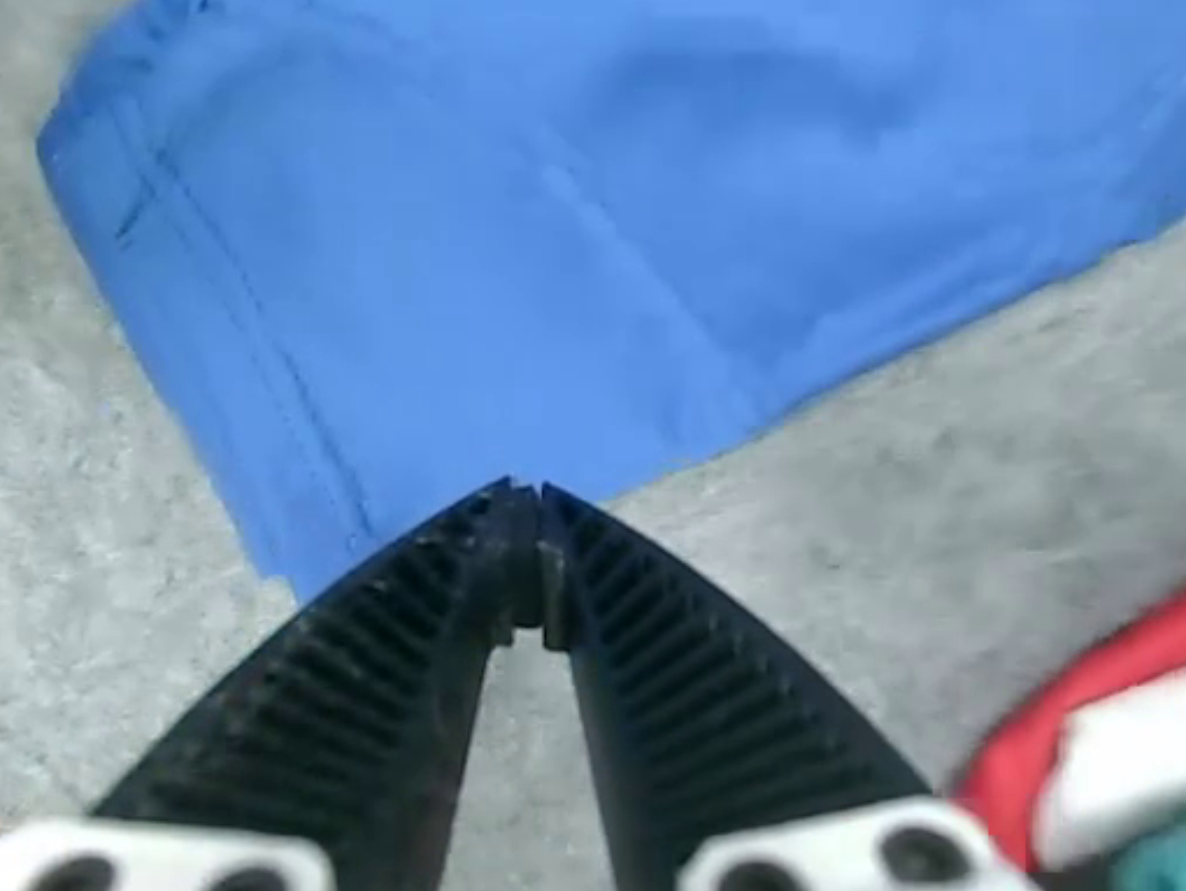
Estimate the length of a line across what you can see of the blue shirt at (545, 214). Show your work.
Physical size ≈ 22.0 cm
Edge pixels: (61, 214), (1184, 214)
Size in the image = 1184 - 61 = 1123 px
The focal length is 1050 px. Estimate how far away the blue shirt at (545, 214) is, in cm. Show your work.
Distance from the camera = focal length × physical size / size in the image = 1050 × 22.0 / 1123 = 20.6 cm
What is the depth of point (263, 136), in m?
0.20
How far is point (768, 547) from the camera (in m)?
0.23
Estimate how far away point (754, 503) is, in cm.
23.1
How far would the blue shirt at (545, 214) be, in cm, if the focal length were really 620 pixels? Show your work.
Distance from the camera = focal length × physical size / size in the image = 620 × 22.0 / 1123 = 12.1 cm
